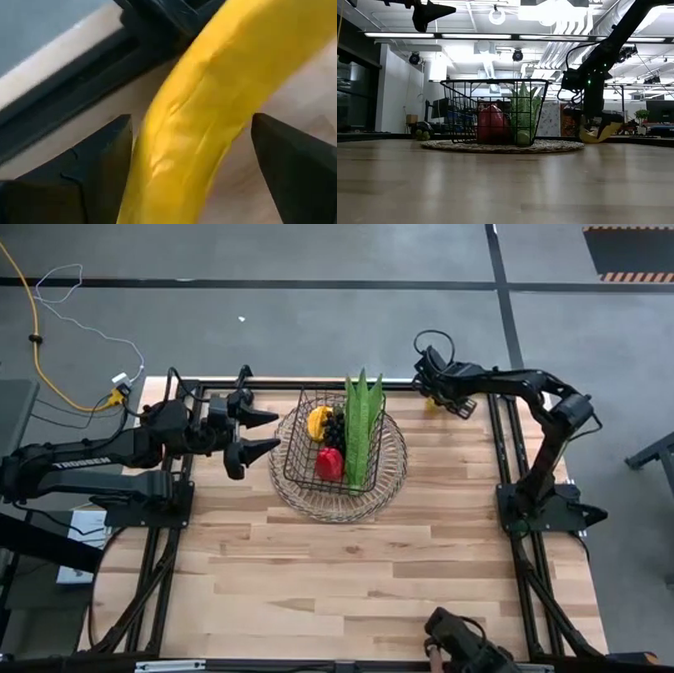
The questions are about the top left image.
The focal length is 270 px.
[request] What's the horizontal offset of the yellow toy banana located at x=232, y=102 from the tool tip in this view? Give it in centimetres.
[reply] 1.2 centimetres right
